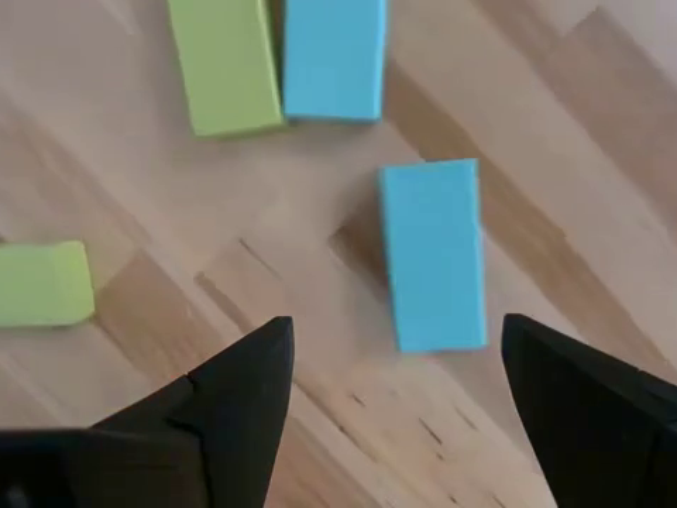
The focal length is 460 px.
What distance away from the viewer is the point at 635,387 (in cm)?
6.7

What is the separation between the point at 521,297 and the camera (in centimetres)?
15.8

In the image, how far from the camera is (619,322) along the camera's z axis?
0.507 feet

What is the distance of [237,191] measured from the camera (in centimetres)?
16.5

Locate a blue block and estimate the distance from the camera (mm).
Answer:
(433, 254), 144 mm

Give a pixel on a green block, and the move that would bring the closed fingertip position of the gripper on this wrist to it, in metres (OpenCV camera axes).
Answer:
[227, 64], offset (-0.050, -0.077, 0.033)

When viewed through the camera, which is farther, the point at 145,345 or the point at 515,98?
the point at 145,345

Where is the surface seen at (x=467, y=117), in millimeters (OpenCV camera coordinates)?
(43, -45, 149)

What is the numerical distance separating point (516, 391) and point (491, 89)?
0.10 metres

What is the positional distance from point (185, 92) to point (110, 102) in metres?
0.03

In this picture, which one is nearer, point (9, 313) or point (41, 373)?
point (9, 313)

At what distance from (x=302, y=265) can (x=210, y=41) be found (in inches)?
3.08

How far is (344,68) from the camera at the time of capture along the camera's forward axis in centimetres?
13.7

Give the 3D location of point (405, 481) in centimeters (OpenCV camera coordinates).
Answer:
(2.7, 9.0, 17.8)

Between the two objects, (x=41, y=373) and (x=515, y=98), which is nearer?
(x=515, y=98)

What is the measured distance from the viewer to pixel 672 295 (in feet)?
0.49

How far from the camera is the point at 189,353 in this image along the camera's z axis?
0.18 metres

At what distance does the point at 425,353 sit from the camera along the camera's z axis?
0.548 ft

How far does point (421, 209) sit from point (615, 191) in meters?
0.07
